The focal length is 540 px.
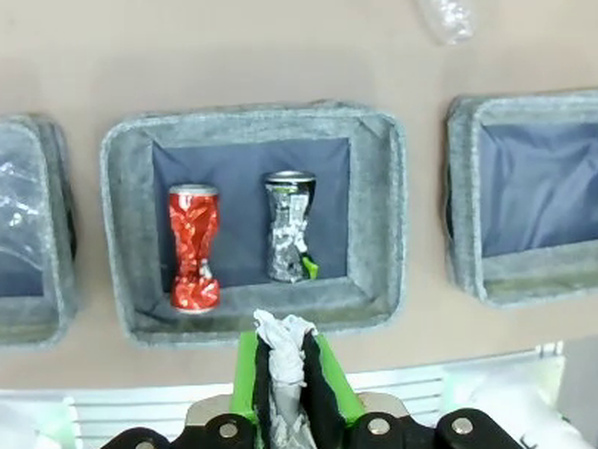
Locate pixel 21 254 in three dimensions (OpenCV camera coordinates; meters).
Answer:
(-0.302, 0.033, 0.528)

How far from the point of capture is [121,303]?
0.48 meters

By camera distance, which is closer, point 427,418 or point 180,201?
point 180,201

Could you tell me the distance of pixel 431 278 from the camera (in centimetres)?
62.2

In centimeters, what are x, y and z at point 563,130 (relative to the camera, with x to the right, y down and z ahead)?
(33.0, -11.6, 60.4)

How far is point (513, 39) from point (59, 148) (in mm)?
528

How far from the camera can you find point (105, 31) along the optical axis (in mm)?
503

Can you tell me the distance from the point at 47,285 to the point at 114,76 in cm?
23.9

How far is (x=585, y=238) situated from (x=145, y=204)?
1.818 feet

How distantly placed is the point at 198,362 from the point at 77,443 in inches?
12.97

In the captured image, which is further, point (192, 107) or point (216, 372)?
point (216, 372)

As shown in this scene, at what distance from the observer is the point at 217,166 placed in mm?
549

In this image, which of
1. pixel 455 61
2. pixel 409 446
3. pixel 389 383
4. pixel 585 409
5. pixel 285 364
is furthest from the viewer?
pixel 585 409

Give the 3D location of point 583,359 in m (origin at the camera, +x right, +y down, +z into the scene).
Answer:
(1.129, 0.523, 1.856)

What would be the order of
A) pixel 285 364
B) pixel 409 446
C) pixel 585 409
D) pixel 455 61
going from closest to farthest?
pixel 409 446 < pixel 285 364 < pixel 455 61 < pixel 585 409

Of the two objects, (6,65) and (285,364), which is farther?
(6,65)

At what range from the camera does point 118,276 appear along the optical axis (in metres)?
0.48

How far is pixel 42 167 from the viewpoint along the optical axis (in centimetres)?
44.2

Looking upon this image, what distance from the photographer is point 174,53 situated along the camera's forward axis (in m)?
0.52

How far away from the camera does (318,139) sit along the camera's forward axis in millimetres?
559

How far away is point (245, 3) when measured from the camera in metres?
0.52

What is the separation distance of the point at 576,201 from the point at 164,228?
50.9 cm

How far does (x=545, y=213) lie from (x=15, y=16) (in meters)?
0.66
